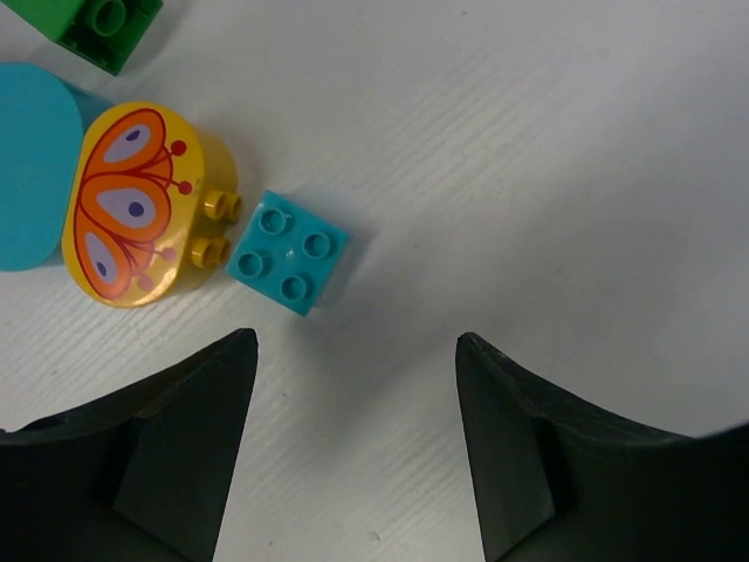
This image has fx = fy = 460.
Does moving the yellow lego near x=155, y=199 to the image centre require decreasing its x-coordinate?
no
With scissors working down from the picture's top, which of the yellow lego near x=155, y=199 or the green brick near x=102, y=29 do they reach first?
the green brick
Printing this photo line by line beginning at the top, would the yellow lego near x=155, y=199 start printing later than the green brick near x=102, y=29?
yes
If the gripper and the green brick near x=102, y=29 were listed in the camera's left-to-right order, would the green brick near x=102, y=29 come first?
yes
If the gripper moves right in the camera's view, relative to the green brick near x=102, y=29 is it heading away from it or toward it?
away from it
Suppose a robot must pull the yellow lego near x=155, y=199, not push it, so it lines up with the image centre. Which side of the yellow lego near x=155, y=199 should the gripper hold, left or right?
right
